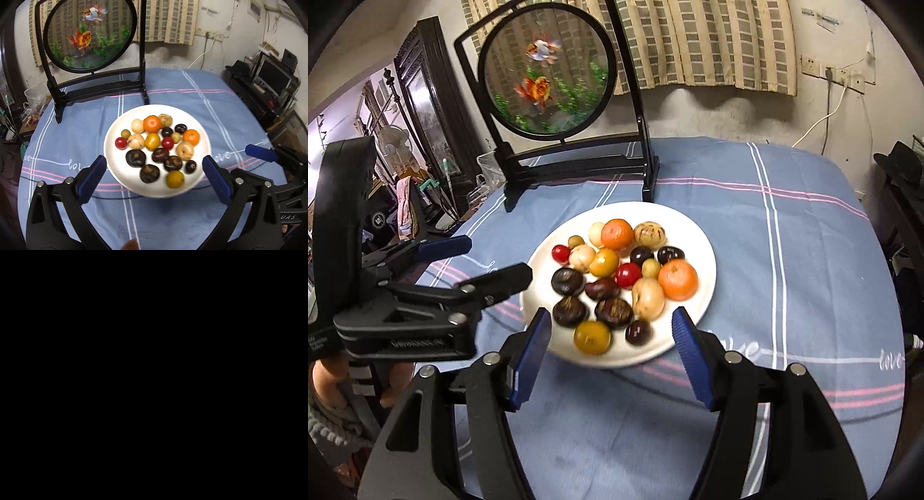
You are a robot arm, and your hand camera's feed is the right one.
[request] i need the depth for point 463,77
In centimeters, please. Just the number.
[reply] 97.3
